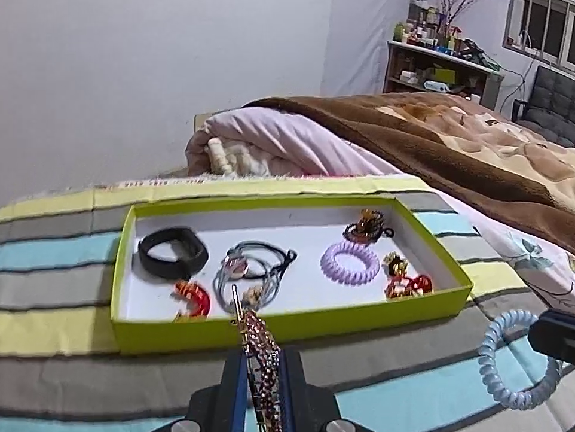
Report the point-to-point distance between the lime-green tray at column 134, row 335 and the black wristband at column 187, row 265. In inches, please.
3.3 in
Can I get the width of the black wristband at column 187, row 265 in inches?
2.4 in
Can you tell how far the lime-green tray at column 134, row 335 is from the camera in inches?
8.8 in
